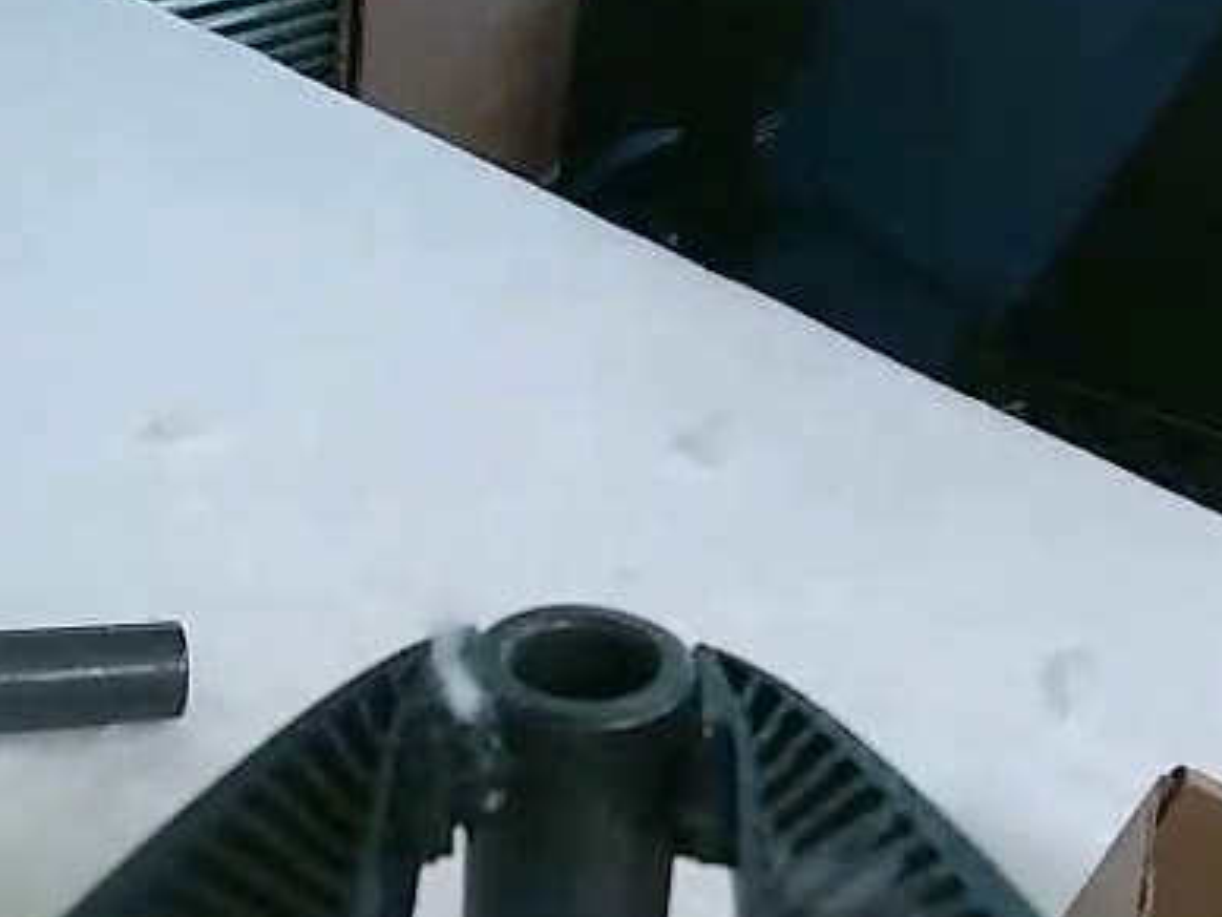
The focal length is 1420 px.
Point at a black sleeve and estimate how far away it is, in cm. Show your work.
Position in the image: (574, 820)
Edges: (467, 830), (691, 830)
Apparent span = 691 - 467 = 224 px
Actual span ≈ 2.0 cm
Depth = focal length · actual span / apparent span = 1420 · 2.0 / 224 = 12.7 cm
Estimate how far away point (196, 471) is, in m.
0.360
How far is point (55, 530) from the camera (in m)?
0.331
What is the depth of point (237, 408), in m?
0.384
